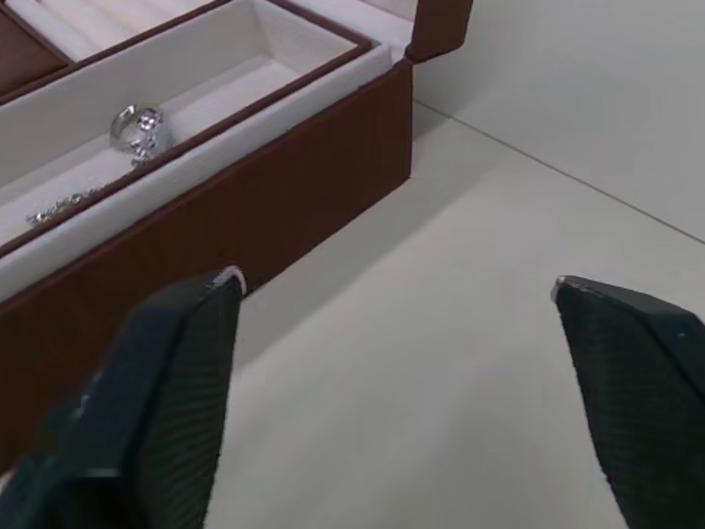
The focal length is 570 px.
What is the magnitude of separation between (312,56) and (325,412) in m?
0.13

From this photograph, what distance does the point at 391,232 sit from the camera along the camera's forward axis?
206 mm

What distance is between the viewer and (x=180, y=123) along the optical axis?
0.673ft

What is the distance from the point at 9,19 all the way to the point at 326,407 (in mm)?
187

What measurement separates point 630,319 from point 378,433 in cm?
9.3

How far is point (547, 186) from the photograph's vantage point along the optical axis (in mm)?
215

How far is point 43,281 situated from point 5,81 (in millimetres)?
86

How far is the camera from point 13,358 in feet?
0.46

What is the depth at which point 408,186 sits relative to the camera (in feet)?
0.72

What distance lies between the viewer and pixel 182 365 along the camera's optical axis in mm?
70

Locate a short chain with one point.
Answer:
[67, 202]

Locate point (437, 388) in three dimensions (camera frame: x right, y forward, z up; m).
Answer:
(0.024, 0.163, -0.036)

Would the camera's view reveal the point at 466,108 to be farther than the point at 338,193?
Yes

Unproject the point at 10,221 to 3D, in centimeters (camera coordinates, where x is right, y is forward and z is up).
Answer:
(-11.1, 18.1, 1.4)

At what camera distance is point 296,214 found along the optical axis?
0.610ft

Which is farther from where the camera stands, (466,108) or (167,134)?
(466,108)

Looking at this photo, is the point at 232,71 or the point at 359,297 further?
the point at 232,71

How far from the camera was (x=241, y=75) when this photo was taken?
223 millimetres
